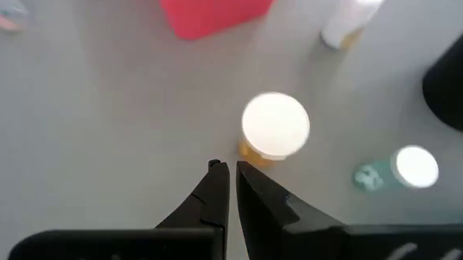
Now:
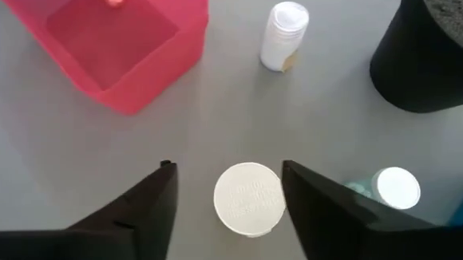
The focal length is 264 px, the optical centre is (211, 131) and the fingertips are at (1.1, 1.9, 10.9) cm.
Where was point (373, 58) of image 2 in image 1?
[430, 70]
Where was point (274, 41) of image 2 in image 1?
[344, 11]
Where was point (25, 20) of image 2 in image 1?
out of view
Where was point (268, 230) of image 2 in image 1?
[285, 156]
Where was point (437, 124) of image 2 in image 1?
out of view
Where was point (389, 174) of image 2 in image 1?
[410, 152]
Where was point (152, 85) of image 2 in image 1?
[216, 18]
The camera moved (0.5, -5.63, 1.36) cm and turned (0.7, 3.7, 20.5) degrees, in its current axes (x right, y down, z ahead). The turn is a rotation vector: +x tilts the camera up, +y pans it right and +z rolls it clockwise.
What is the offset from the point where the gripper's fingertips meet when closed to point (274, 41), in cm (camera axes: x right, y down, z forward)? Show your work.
Same point in image 1: (344, 11)
Lens distortion: small
With the camera's turn undone = (344, 11) rotated by (-0.7, -3.7, -20.5) degrees = (275, -17)
Disparity in y = -17 − 41 = -58 px
Pixels from centre = -17 − 131 = -148 px
Depth = (focal length × move down − pixels from centre × move ahead) / disparity = (264 × (-5.63) − (-148) × 1.36) / (-58) = (-1486.32 − (-201.28)) / (-58) = -1285.04 / (-58) = 22.2 cm
Right of the camera = (x − centre x) × depth / focal length = (274 − 211) × 22.2 / 264 = 5.3 cm
Down from the camera = (y − centre y) × depth / focal length = (41 − 131) × 22.2 / 264 = -7.6 cm
From the fingertips = (right, down, depth) − fingertips = (5.3, -7.6, 22.2) − (1.1, 1.9, 10.9) = (4.2, -9.5, 11.3) cm
Between the fingers? no
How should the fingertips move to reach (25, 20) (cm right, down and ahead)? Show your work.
Same point in image 1: out of view, so can't triangulate
Depth ≈ 24.1 cm
Right of the camera ≈ -17.3 cm
Down from the camera ≈ -10.3 cm
From the fingertips = (right, down, depth) − fingertips = (-17.3, -10.3, 24.1) − (1.1, 1.9, 10.9) = (-18.4, -12.2, 13.2) cm
Between the fingers? no
